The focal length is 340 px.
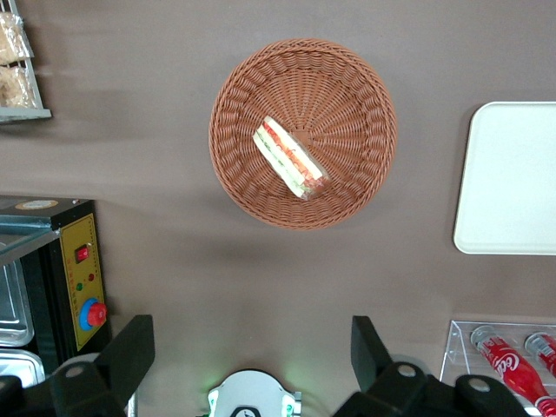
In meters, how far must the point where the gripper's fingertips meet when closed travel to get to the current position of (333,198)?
0.440

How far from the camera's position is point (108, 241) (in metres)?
0.652

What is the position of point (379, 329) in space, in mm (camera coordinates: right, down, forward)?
(200, 236, 679)

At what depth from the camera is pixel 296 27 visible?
53.0 cm

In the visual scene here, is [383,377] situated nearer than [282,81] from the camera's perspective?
Yes

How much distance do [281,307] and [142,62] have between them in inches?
20.11

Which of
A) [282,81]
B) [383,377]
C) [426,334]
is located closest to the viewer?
[383,377]

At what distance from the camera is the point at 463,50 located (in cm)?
52.7

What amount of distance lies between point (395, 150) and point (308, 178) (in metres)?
0.196

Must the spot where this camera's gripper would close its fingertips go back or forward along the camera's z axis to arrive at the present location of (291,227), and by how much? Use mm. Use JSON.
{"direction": "forward", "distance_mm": 400}

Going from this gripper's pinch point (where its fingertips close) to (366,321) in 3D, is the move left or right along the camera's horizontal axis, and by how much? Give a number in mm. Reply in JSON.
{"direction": "right", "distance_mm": 48}

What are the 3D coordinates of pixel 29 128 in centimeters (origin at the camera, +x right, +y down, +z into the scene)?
(-44.7, -15.1, 59.6)

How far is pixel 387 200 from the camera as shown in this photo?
1.976ft

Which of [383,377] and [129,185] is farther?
[129,185]

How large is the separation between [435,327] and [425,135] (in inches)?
15.00

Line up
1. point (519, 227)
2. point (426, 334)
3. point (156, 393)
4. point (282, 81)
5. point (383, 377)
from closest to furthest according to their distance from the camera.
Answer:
point (383, 377), point (282, 81), point (519, 227), point (426, 334), point (156, 393)

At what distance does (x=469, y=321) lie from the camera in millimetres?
663

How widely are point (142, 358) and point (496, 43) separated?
63.9 cm

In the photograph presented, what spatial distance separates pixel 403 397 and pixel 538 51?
0.642m

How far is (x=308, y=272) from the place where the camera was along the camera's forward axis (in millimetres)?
650

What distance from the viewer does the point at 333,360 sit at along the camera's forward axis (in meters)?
0.706

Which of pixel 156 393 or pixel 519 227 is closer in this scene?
pixel 519 227

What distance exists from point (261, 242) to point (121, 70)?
38.3cm

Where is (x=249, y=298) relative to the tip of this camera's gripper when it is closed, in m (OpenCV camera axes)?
(-0.049, 0.118, 0.509)

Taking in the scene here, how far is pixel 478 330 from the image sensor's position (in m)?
0.659

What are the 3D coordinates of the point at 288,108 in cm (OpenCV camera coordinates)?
(1.4, -17.2, 55.2)

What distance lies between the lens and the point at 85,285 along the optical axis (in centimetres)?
60.5
